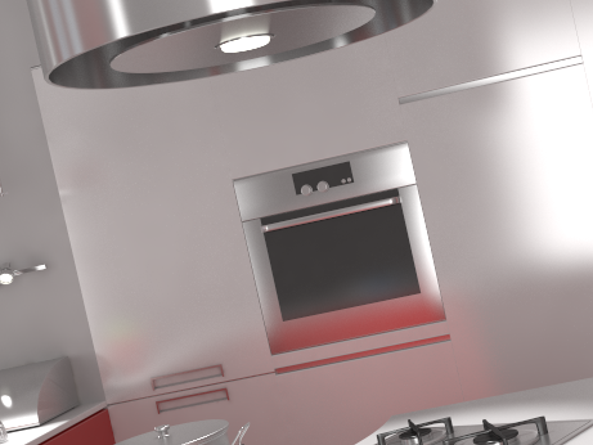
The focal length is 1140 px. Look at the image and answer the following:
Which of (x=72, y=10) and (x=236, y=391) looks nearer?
(x=72, y=10)

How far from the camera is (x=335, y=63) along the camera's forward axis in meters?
3.71

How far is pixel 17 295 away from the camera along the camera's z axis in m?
4.01

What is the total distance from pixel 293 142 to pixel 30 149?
91 cm

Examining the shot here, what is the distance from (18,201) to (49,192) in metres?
0.12

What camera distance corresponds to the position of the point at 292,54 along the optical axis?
2196 mm

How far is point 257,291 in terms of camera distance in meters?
3.82

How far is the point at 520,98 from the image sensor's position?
11.8 ft

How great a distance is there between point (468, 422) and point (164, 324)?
182cm

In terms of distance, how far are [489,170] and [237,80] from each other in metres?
0.88

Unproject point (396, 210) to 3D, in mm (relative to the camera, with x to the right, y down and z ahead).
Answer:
(327, -40, 3698)

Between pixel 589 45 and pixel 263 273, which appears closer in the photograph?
pixel 589 45

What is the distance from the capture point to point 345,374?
12.4ft

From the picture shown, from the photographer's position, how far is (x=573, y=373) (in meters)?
3.60

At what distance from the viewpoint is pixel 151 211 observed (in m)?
3.88

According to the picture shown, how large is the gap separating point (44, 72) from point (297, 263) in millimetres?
2058

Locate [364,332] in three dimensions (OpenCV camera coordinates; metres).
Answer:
(0.22, 0.36, 3.75)

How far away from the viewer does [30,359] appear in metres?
4.01

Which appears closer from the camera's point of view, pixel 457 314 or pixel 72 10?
pixel 72 10

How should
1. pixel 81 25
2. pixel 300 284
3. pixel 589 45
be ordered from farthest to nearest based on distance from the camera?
pixel 300 284 → pixel 589 45 → pixel 81 25

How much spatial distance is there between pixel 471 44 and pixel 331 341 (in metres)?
1.07

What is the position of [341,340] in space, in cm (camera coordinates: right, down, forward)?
(15, 39, 377)

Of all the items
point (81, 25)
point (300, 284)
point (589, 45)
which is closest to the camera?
point (81, 25)
